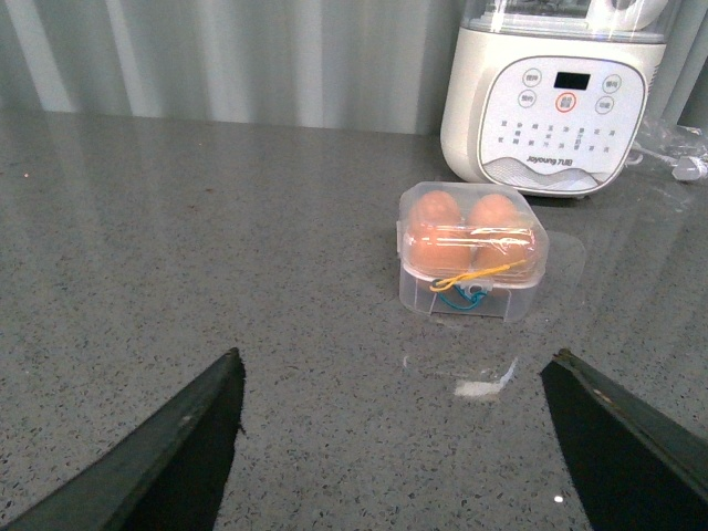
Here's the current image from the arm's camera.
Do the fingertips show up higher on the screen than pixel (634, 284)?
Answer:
No.
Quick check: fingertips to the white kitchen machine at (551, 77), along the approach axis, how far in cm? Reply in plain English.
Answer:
37.7cm in the pointing direction.
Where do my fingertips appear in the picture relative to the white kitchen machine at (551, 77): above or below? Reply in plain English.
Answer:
In the picture, the fingertips are below the white kitchen machine at (551, 77).
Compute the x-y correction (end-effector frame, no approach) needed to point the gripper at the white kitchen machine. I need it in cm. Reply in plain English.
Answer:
Correction is 18.1cm to the right and 2.1cm up.
